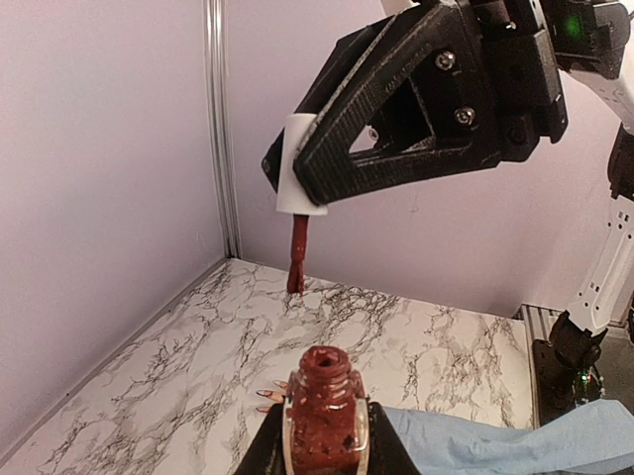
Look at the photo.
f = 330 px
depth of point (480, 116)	11 centimeters.
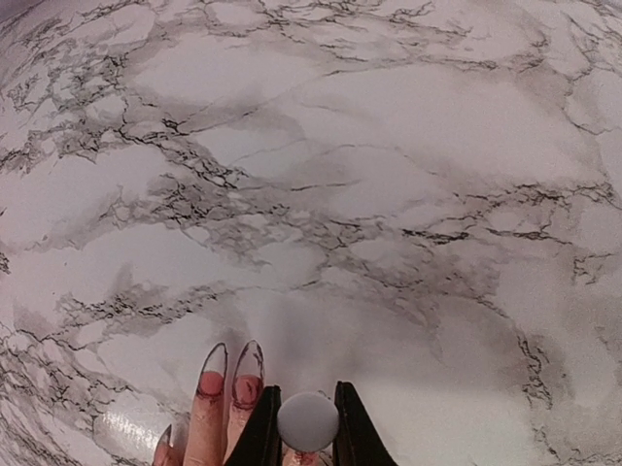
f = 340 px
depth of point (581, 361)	11 centimeters.
